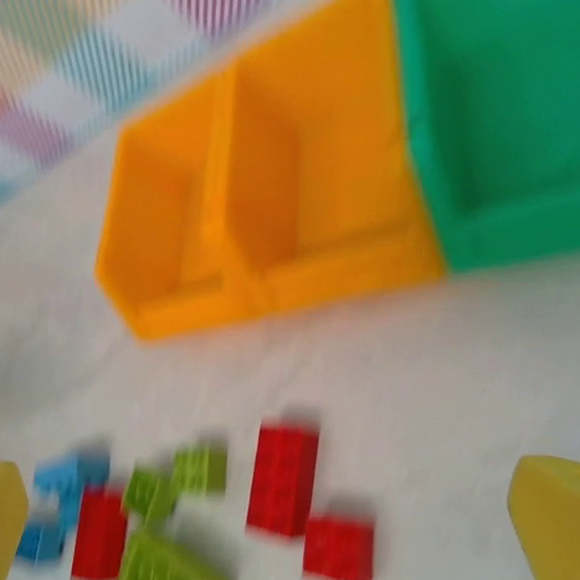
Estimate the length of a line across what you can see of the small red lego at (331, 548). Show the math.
True span ≈ 3.6 cm
Endpoints: (304, 545), (373, 553)
Span in the image = √((373 - 304)² + (553 - 545)²) = 69 px
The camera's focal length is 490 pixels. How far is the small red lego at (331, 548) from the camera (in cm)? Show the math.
Distance from the camera = focal length × true span / span in the image = 490 × 3.6 / 69 = 25.6 cm
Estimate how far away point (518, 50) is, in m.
0.291
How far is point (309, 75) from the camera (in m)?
0.339
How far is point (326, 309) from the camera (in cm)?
32.2
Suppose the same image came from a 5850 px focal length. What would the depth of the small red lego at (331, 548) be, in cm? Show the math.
Distance from the camera = focal length × true span / span in the image = 5850 × 3.6 / 69 = 305.2 cm
